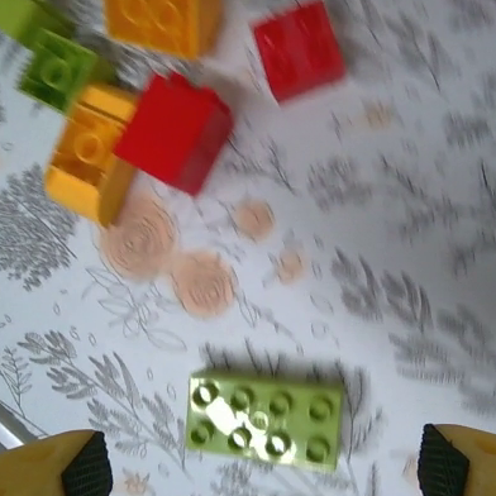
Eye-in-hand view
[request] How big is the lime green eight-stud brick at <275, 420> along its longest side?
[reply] 6.3 cm.
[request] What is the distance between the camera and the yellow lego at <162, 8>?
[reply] 21.0 cm.
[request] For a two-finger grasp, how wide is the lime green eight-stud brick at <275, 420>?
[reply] 3.2 cm.
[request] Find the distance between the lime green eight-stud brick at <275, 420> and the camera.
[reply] 19.6 cm.
